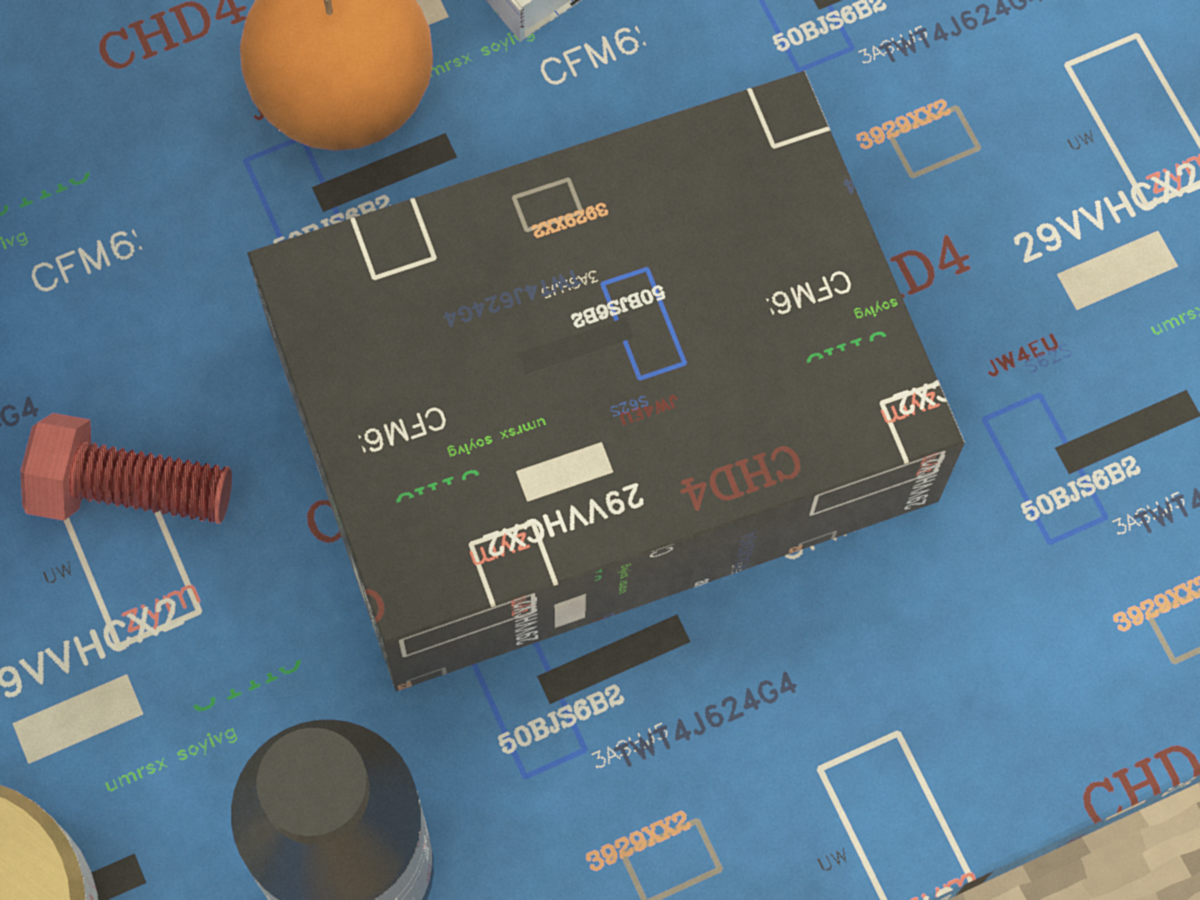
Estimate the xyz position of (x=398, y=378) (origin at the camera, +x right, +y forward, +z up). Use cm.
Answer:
(-6.4, 84.4, 2.3)

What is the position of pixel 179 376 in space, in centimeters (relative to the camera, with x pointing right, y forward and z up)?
(-14.4, 91.1, 2.5)

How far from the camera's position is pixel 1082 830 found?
87.1 cm

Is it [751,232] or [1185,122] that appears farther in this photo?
[1185,122]

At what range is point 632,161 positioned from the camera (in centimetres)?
87.0

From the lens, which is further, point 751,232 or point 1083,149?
point 1083,149

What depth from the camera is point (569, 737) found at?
0.87 meters

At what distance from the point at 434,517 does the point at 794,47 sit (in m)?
0.24

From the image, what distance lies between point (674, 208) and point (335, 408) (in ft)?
0.42

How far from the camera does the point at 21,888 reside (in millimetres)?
819

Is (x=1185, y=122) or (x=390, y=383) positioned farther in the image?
(x=1185, y=122)

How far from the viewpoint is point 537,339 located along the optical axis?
0.85 metres

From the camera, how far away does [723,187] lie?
86.7cm

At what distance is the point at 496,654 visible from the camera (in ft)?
2.88

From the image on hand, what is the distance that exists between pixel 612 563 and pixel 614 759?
3.14 inches

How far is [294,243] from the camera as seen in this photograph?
0.86 meters

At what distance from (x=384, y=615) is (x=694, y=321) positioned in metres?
0.14
